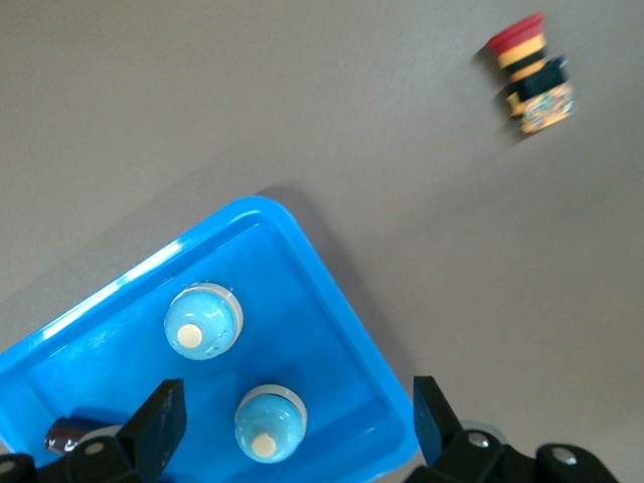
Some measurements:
the bell physical width (millimetres): 61
